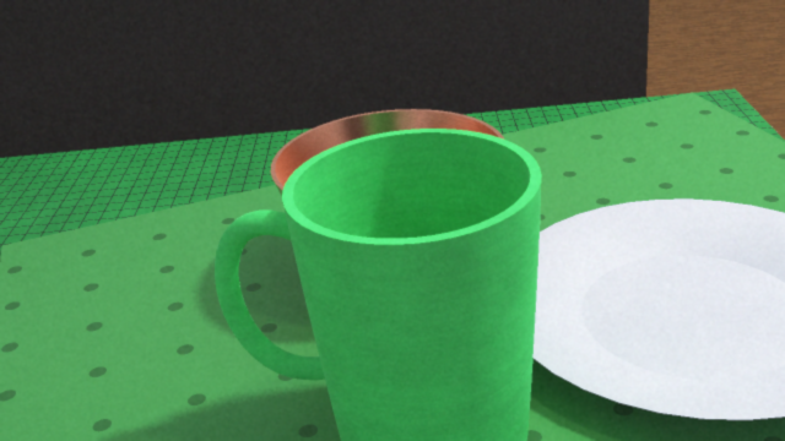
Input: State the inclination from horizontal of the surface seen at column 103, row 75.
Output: Approx. 90°.
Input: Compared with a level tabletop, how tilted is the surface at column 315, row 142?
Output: Approx. 74°.
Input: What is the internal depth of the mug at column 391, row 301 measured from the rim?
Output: Approx. 4.5 inches.
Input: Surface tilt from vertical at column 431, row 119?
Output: Approx. 15°.
